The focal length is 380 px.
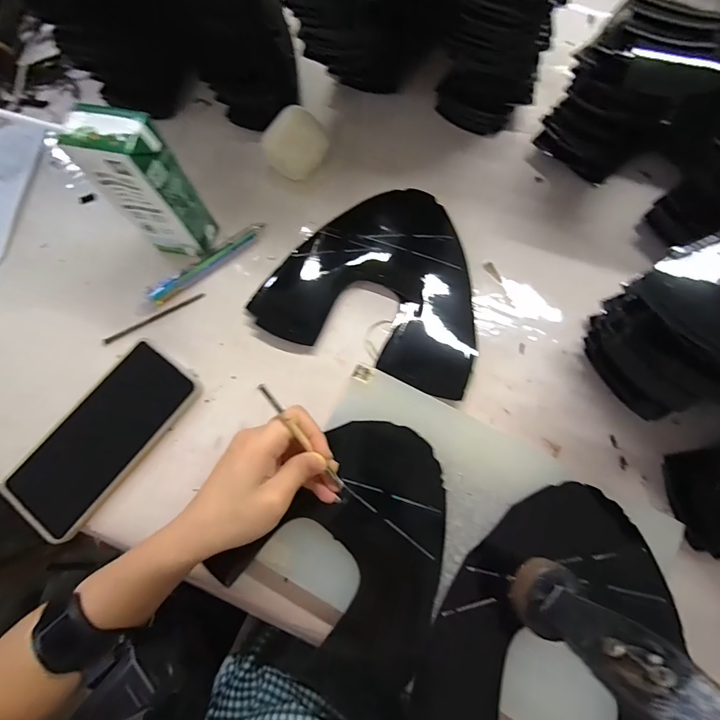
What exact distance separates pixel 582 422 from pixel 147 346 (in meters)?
0.386

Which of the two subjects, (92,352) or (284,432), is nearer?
(284,432)

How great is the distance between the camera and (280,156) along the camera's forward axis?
368 millimetres

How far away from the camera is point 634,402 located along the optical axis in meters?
0.295

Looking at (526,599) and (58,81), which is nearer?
(526,599)

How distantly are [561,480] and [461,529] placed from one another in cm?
8.6

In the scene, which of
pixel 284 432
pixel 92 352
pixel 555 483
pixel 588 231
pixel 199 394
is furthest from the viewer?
pixel 92 352

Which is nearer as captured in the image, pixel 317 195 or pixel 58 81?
pixel 317 195

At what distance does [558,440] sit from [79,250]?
51.1cm

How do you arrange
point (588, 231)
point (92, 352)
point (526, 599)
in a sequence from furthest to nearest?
point (92, 352) > point (588, 231) > point (526, 599)

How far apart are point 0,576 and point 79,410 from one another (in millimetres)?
781

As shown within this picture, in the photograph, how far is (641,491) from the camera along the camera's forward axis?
30.2cm

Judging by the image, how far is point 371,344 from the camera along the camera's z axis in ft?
1.137

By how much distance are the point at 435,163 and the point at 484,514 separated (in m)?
0.346

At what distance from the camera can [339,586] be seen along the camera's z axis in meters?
0.278

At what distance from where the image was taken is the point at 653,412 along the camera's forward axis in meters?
0.287

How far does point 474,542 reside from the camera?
28.2 cm

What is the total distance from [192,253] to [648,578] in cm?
45.9

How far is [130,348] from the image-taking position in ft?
1.134

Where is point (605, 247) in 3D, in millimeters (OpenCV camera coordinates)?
(233, -108, 361)

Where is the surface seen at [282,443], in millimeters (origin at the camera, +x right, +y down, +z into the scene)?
(-51, 54, 251)

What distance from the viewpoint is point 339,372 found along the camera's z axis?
34.1 centimetres

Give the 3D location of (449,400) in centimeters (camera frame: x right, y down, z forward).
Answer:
(7.6, 3.4, 32.4)
